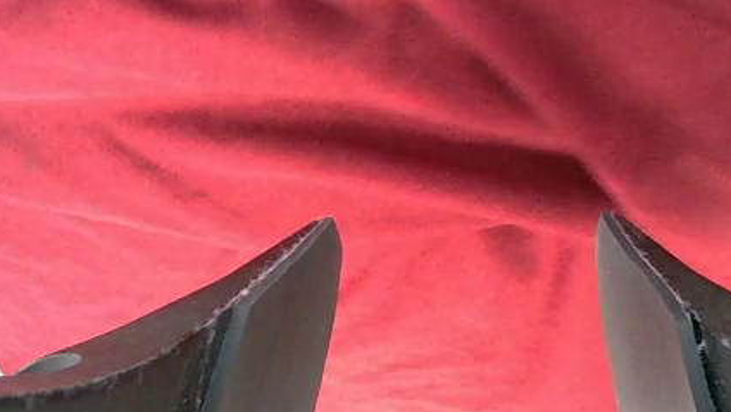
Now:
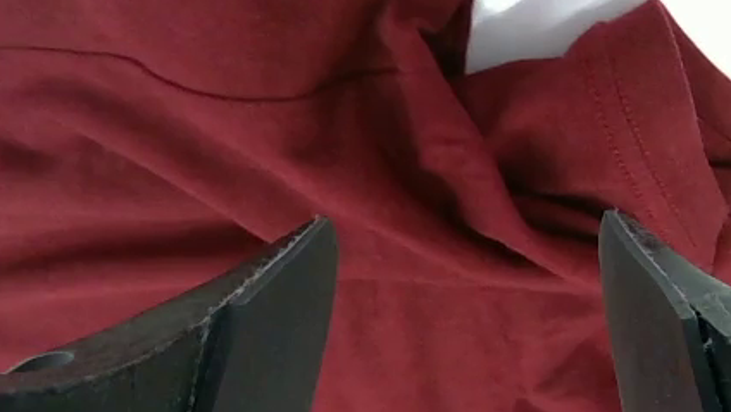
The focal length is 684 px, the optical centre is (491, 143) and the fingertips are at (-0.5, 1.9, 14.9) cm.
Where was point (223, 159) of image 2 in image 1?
[607, 82]
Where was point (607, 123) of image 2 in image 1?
out of view
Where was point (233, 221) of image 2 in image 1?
[571, 155]
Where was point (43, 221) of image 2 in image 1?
[320, 90]
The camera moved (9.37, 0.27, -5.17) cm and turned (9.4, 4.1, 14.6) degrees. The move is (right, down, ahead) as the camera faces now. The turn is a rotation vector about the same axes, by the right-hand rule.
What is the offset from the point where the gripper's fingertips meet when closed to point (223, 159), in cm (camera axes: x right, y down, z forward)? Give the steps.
Same point in image 1: (607, 82)
Lens distortion: small
Corrected for the turn = (607, 82) rotated by (-9.4, -4.1, -14.6) degrees = (553, 173)
Parallax in x = 553 - 223 = 330 px
Pixels from centre = 553 - 491 = 62 px
Depth = (focal length * move right - pixels from centre * move ahead) / parallax = (684 * 9.37 - 62 * (-5.17)) / 330 = (6409.08 - (-320.54)) / 330 = 6729.62 / 330 = 20.4 cm
Right of the camera = (x - centre x) * depth / focal length = (223 - 491) * 20.4 / 684 = -8.0 cm
Down from the camera = (y - centre y) * depth / focal length = (159 - 143) * 20.4 / 684 = 0.5 cm
From the fingertips = (right, down, depth) - fingertips = (-8.0, 0.5, 20.4) - (-0.5, 1.9, 14.9) = (-7.5, -1.4, 5.5) cm
Between the fingers? no
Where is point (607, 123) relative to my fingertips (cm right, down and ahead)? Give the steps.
Same point in image 1: out of view, so can't triangulate
Depth by eye ≈ 19.4 cm
Right of the camera = (x - centre x) * depth / focal length = (607 - 491) * 19.4 / 684 = 3.3 cm
Down from the camera = (y - centre y) * depth / focal length = (123 - 143) * 19.4 / 684 = -0.6 cm
From the fingertips = (right, down, depth) - fingertips = (3.3, -0.6, 19.4) - (-0.5, 1.9, 14.9) = (3.8, -2.5, 4.5) cm
Between the fingers? no
